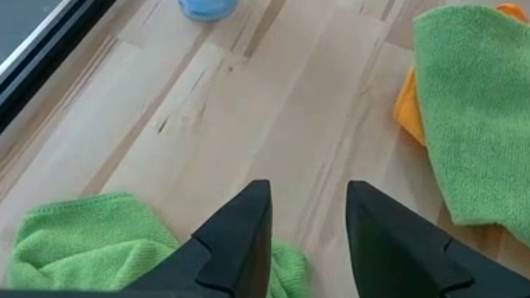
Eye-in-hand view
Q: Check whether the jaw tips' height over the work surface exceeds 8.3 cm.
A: yes
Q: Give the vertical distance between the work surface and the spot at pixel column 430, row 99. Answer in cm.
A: approximately 4.3 cm
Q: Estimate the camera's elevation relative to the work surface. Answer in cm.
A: approximately 30.1 cm
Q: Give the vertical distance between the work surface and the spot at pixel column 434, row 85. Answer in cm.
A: approximately 4.8 cm
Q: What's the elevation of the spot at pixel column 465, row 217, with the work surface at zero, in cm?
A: approximately 3.2 cm
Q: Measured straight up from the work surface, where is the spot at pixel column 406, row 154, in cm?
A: approximately 0.0 cm
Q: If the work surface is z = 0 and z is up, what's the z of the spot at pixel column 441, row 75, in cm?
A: approximately 5.3 cm
